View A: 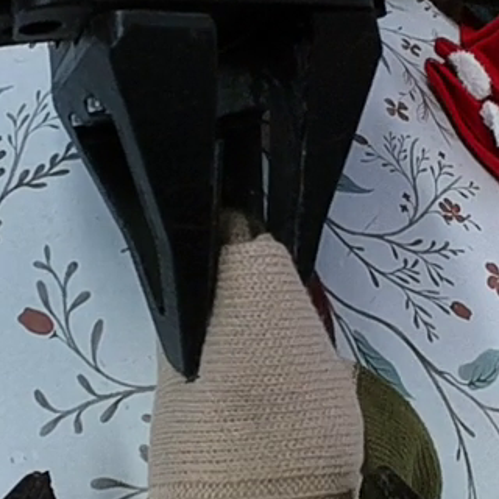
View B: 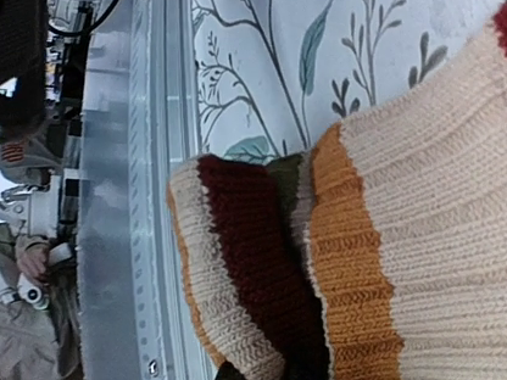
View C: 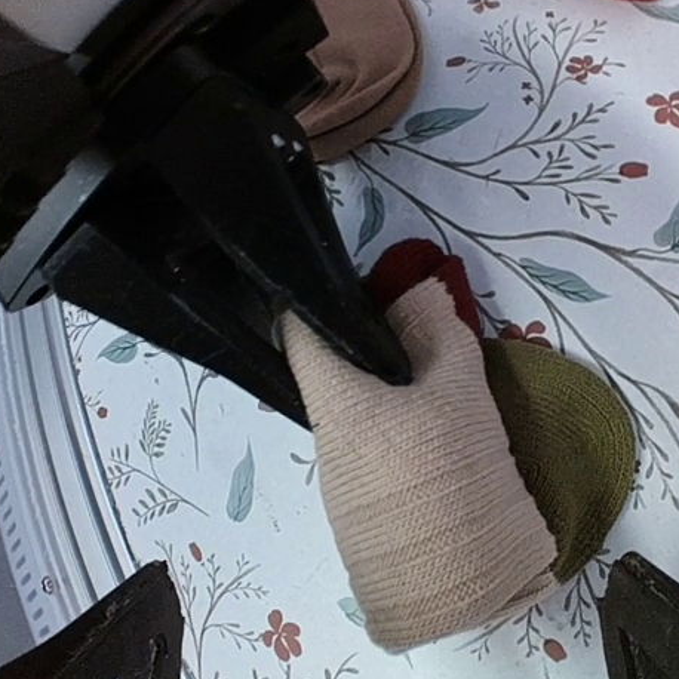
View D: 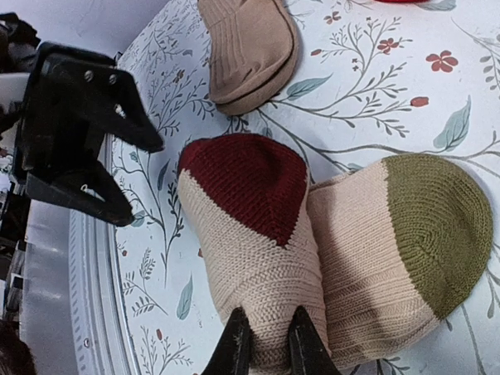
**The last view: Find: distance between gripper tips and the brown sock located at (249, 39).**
about 8.1 inches

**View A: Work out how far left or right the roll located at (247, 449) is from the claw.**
0.3 inches right

